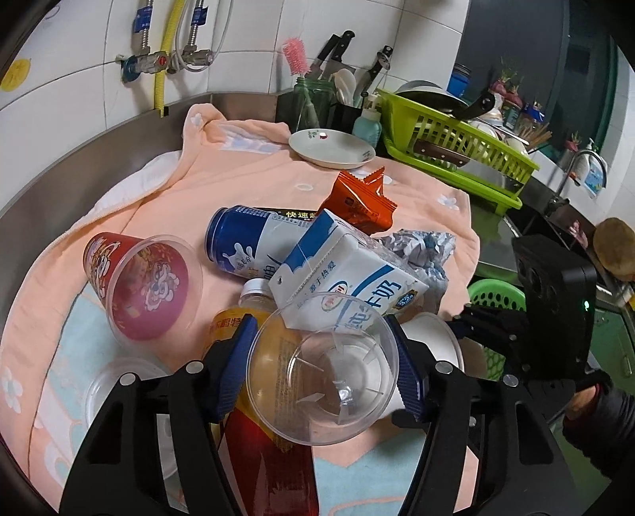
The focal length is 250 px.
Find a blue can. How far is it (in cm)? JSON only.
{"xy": [248, 242], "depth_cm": 18.9}
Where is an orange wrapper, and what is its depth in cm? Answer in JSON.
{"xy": [358, 201], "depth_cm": 19.7}
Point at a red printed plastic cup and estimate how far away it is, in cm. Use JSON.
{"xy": [146, 283], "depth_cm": 19.2}
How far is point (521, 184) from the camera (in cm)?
42.9
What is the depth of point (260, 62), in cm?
41.3
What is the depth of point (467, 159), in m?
0.410
